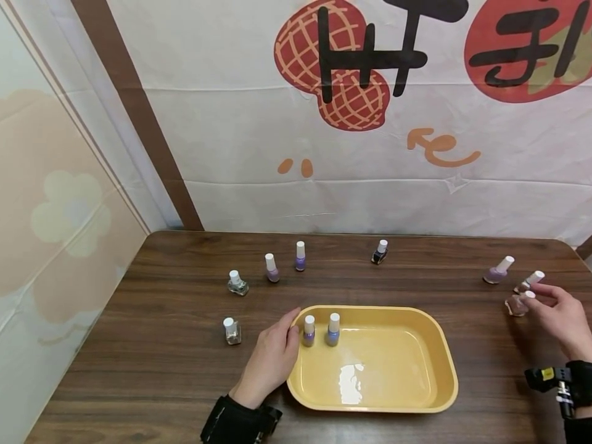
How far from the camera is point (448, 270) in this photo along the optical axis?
2.051ft

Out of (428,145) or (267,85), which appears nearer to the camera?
(267,85)

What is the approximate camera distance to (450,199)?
0.627m

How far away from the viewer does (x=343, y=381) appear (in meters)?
0.470

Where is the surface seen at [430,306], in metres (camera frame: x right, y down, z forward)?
(0.261, 0.183, 0.563)

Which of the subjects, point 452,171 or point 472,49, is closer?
point 472,49

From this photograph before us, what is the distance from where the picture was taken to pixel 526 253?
0.656 metres

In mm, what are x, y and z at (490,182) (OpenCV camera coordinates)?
(403, -91, 591)

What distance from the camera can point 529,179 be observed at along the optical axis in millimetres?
575

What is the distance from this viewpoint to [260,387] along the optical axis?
37.6 centimetres

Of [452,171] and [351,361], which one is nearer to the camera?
[351,361]

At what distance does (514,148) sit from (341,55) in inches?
14.78

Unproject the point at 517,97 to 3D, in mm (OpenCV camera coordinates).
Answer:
(357, -223, 456)

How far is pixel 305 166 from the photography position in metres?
0.570

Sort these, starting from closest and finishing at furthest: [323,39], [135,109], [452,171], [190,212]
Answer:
1. [323,39]
2. [135,109]
3. [452,171]
4. [190,212]

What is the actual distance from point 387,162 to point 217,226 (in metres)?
0.419

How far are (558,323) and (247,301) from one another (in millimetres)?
513

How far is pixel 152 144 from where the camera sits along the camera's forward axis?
0.549 metres

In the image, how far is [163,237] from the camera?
724 millimetres

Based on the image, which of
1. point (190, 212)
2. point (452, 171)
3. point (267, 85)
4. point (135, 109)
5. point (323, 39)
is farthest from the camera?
point (190, 212)

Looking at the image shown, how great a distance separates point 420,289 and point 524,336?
19.2 cm

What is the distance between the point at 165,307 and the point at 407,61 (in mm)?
630

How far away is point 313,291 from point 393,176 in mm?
305
